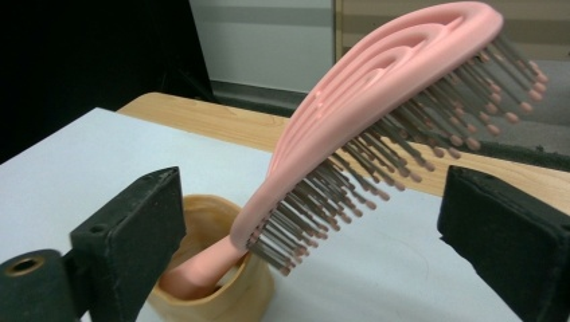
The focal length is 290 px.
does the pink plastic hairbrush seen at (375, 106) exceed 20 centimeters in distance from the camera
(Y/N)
N
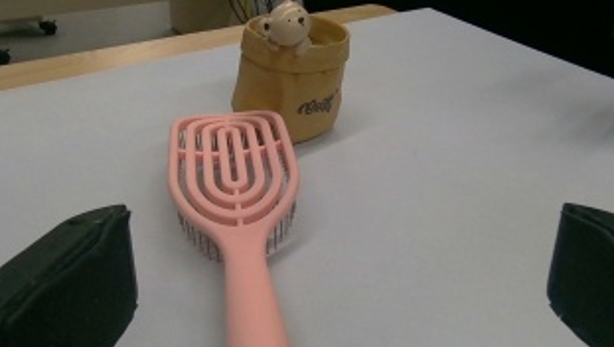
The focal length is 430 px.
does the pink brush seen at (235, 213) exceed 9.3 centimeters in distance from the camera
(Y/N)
Y
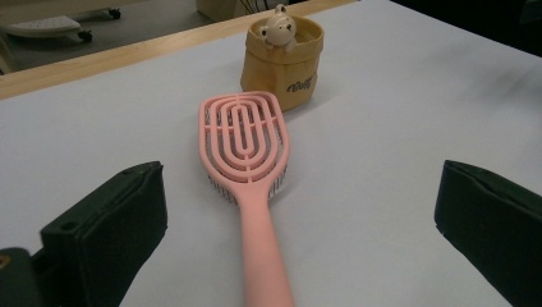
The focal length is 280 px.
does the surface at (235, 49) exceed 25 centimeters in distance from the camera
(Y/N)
Y
